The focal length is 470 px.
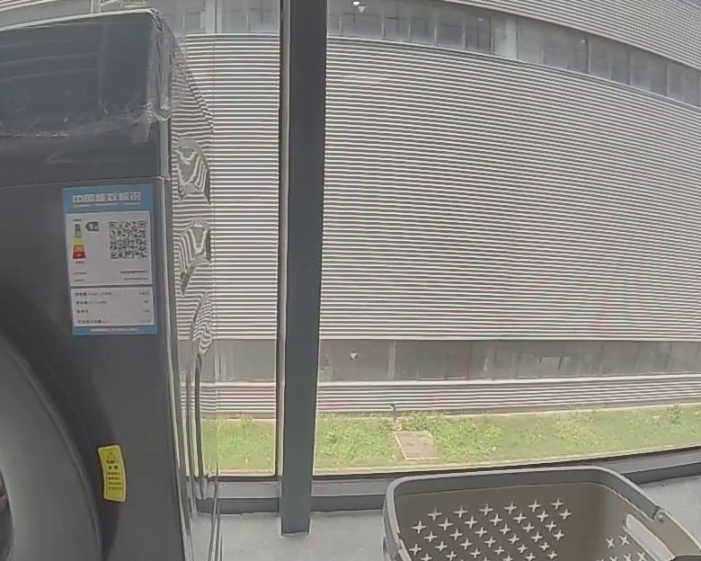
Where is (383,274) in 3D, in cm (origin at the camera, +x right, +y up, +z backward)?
(7.3, 1.4, -104.8)

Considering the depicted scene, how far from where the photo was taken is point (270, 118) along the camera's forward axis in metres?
0.930

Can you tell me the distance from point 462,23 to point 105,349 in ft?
3.322

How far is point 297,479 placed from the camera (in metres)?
0.911

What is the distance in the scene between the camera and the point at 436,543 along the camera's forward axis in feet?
1.985

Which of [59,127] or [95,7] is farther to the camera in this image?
[95,7]

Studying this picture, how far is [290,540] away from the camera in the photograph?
90.7 cm

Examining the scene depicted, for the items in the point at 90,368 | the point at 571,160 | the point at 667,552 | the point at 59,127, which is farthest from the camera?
the point at 571,160

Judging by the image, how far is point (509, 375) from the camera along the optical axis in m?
1.156

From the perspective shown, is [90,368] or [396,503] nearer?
[90,368]

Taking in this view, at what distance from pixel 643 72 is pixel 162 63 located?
4.114 ft

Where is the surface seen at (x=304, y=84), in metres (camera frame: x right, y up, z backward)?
(-0.073, 0.345, -0.804)

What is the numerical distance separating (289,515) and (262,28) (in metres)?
1.038

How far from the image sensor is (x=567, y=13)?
1031mm

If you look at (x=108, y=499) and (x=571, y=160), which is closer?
(x=108, y=499)

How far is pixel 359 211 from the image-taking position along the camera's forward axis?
1.015m

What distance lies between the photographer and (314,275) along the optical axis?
0.856m

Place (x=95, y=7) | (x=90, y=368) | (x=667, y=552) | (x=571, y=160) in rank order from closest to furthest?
(x=90, y=368) < (x=667, y=552) < (x=95, y=7) < (x=571, y=160)

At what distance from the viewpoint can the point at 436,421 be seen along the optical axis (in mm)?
1134

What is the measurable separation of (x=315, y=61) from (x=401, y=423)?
821 millimetres

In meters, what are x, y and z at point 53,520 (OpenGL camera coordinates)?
(-0.233, -0.187, -0.289)

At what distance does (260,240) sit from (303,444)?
431 millimetres

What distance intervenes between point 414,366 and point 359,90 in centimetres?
62.7
